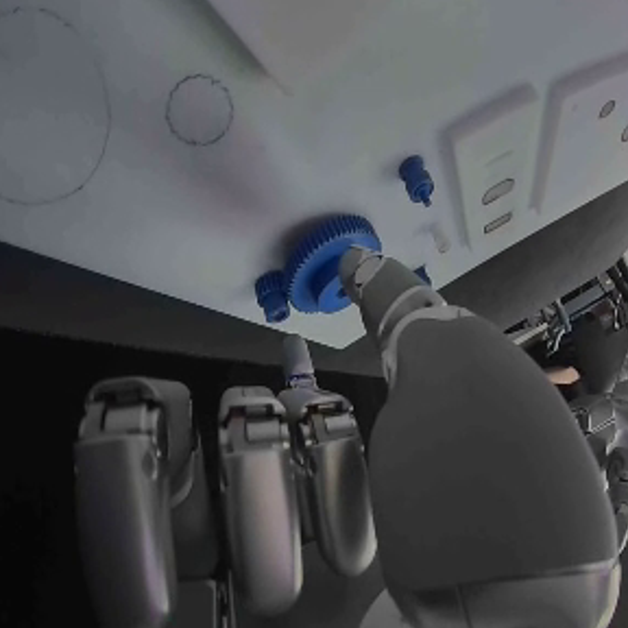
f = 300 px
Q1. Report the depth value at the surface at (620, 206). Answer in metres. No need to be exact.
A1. I'd estimate 0.23 m.

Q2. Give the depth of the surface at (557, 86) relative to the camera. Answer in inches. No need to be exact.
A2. 4 in, roughly.

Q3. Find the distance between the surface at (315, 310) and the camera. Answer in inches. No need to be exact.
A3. Approximately 8 in.

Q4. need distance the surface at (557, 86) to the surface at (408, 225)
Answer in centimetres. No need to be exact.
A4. The distance is about 11 cm.

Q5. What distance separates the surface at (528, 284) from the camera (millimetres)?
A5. I'd estimate 369 mm.

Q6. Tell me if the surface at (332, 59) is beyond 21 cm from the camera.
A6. nope

